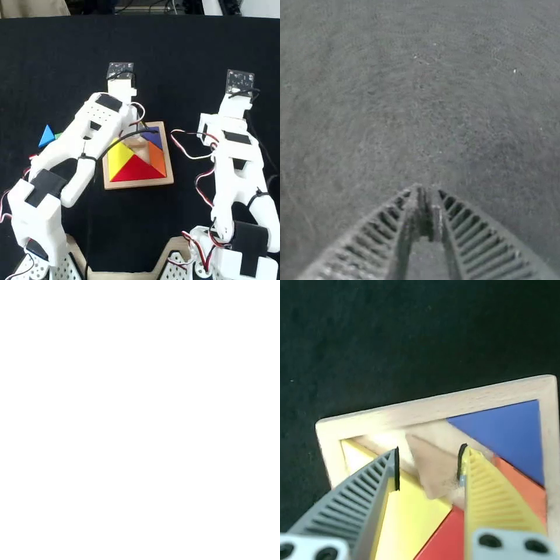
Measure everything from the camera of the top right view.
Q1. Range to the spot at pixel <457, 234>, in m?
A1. 0.104 m

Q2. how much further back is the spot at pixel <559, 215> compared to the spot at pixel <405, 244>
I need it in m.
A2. 0.049 m

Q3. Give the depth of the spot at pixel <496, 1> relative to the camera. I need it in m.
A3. 0.180 m

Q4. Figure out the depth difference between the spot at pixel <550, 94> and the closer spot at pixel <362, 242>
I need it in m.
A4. 0.067 m

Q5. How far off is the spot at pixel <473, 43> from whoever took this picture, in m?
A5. 0.177 m

